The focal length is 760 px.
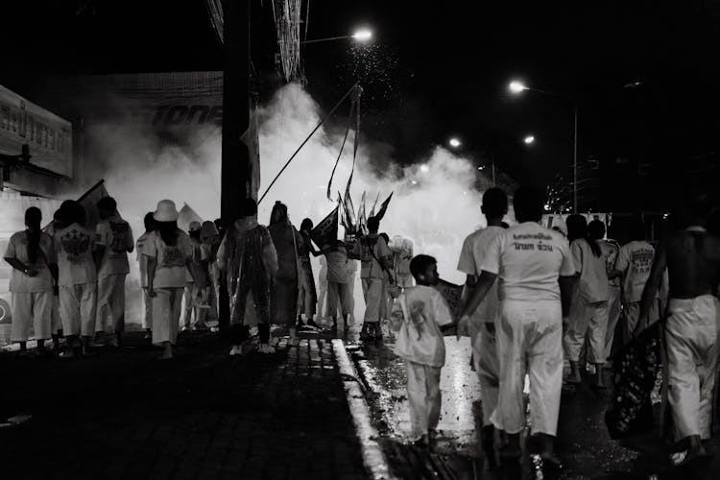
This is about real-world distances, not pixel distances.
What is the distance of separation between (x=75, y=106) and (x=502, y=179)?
128 feet

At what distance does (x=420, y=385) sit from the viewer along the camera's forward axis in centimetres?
564

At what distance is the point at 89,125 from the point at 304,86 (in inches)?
472

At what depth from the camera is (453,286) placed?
6.82m

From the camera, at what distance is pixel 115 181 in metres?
22.3

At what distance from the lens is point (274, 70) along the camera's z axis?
28.3m

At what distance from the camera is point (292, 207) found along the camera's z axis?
3584 centimetres

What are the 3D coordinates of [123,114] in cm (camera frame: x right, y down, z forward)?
(-695, -368, 2227)

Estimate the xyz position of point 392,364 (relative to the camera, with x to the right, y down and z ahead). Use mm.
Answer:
(412, 1591, 9703)

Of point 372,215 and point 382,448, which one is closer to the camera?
point 382,448

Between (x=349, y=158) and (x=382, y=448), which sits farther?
(x=349, y=158)

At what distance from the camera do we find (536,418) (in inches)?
198

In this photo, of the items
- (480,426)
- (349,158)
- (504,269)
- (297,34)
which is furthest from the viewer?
(349,158)

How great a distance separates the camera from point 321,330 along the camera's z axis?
1438cm

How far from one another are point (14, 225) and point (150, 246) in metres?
7.33

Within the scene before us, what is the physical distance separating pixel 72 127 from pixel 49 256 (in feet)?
39.3

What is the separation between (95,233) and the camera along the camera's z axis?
9984mm

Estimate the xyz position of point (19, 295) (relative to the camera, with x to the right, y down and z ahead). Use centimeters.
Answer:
(-441, 71, 982)

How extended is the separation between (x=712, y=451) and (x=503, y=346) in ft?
6.26

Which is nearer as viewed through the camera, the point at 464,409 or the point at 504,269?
the point at 504,269

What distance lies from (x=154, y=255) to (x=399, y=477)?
565cm

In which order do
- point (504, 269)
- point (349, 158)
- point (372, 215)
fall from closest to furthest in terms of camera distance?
point (504, 269), point (372, 215), point (349, 158)

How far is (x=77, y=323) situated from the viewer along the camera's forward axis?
970 centimetres
